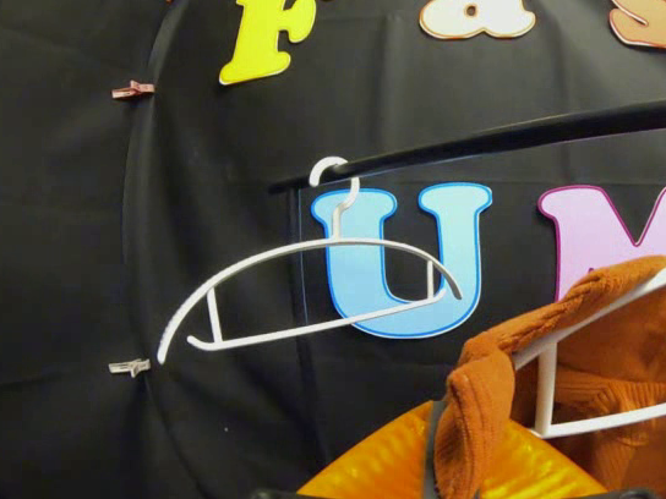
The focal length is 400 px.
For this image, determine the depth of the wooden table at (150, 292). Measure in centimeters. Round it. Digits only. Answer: wooden table not found
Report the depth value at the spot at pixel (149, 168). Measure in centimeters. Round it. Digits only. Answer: 86
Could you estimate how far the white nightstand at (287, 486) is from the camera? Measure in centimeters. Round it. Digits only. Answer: white nightstand not visible
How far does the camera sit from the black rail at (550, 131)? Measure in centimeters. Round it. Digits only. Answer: 20
